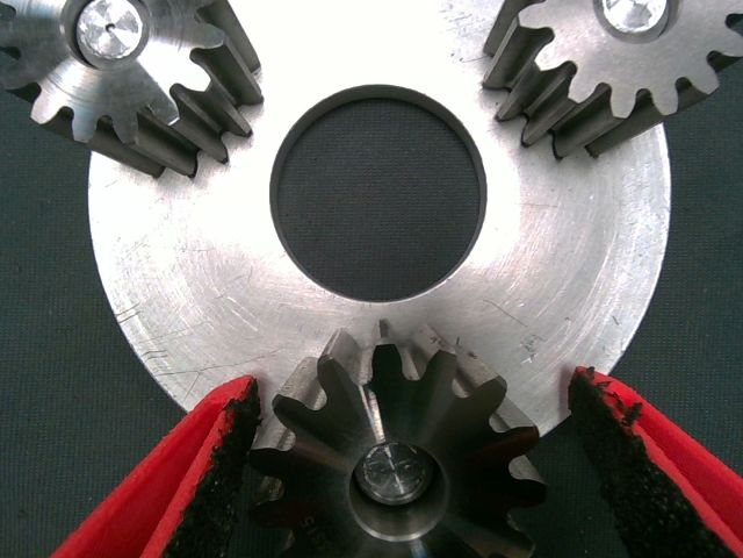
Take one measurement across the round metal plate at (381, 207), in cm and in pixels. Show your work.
Real size ≈ 13.6 cm
Edges: (89, 188), (666, 226)
Size in the image = √((666 - 89)² + (226 - 188)²) = 578 px
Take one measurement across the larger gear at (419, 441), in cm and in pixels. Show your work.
Real size ≈ 4.9 cm
Edges: (258, 441), (535, 441)
Size in the image = 535 - 258 = 277 px
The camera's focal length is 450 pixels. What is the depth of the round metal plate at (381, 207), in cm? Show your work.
Distance from the camera = focal length × real size / size in the image = 450 × 13.6 / 578 = 10.6 cm
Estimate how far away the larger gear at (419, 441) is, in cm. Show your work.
Distance from the camera = focal length × real size / size in the image = 450 × 4.9 / 277 = 8.0 cm
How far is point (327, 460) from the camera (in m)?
0.078
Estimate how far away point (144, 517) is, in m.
0.066
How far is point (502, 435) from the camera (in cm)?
7.8
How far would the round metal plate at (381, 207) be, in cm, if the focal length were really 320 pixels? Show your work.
Distance from the camera = focal length × real size / size in the image = 320 × 13.6 / 578 = 7.5 cm
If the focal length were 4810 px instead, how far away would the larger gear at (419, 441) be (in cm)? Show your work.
Distance from the camera = focal length × real size / size in the image = 4810 × 4.9 / 277 = 85.1 cm
